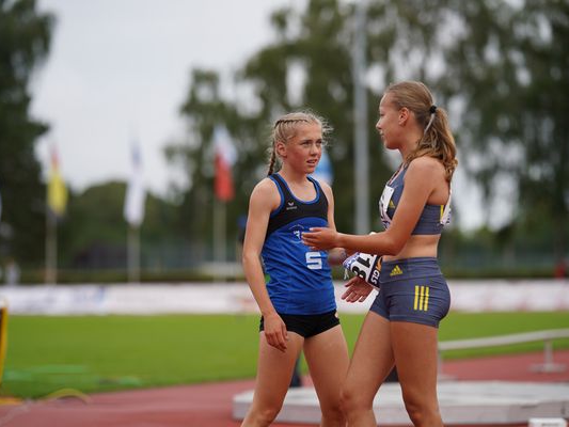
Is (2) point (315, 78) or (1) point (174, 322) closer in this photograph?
(1) point (174, 322)

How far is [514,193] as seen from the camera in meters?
49.3

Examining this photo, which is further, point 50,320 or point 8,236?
point 8,236

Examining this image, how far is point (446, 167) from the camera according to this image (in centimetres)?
509

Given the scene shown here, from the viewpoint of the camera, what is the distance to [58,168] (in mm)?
43329

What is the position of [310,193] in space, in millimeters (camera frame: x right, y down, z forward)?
(137, -106, 5520)

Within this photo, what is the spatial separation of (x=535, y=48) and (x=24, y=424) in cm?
4280

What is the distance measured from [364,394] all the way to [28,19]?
5304 centimetres

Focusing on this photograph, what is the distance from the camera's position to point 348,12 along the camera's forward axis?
5304 centimetres

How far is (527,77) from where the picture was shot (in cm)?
4946

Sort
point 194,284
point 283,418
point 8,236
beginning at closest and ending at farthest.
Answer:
point 283,418
point 194,284
point 8,236

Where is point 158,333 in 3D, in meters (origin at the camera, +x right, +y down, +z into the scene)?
(-2.96, 2.82, 24.17)

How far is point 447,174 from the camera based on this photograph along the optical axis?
507 cm

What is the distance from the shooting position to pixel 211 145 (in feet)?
195

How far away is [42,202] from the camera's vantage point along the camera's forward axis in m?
62.7

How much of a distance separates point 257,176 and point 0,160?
14112mm

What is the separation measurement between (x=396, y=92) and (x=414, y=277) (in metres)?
0.95

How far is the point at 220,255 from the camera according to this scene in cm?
5643

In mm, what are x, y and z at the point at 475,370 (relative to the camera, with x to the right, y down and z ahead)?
(2895, 2385, 15598)

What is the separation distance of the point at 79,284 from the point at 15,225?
52.2 ft

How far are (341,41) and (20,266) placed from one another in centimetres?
2605

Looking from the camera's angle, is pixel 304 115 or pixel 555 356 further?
pixel 555 356

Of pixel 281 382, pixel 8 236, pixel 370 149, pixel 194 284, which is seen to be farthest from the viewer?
pixel 8 236
